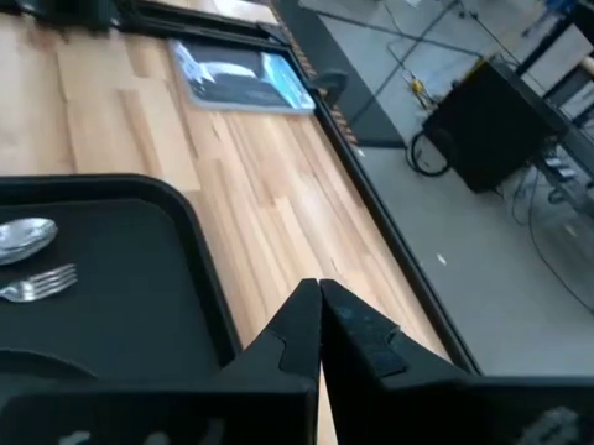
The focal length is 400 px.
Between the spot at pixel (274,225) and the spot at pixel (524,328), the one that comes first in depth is the spot at pixel (274,225).
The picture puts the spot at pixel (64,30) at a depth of 55.6 cm.
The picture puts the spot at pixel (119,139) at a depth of 48.7 cm.
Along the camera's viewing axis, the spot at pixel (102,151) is 46.5 cm out.
